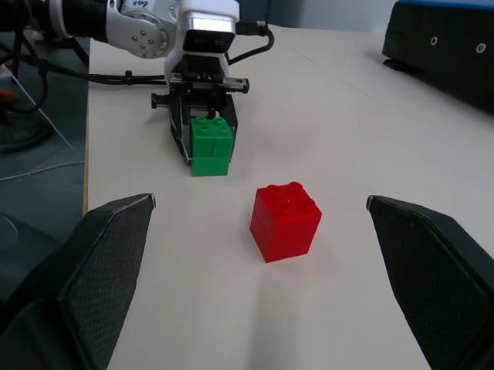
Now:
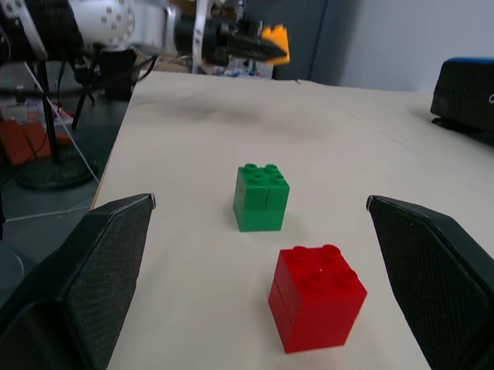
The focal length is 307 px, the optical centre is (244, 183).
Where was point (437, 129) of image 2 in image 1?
[387, 70]
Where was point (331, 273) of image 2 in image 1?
[296, 202]
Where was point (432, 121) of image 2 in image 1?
[383, 62]
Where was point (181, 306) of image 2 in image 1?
[181, 240]
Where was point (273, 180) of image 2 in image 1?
moved
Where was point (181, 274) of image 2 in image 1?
[176, 216]
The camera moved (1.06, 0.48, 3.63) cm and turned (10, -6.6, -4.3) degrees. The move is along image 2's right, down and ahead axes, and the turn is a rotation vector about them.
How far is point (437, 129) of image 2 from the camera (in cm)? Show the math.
Match in image 1: (387, 70)
Lens distortion: small
With the camera's turn undone = (387, 70) rotated by (-10, 6.6, 4.3) degrees = (431, 135)
Shift in x = 431 - 437 = -6 px, too small to triangulate
Estimated depth ~ 53.7 cm
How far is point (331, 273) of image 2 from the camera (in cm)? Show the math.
Match in image 1: (296, 202)
Lens distortion: small
With the camera's turn undone = (296, 202) rotated by (-10, 6.6, 4.3) degrees = (332, 264)
Shift in y = 264 - 273 = -9 px, too small to triangulate
Estimated depth ~ 14.2 cm
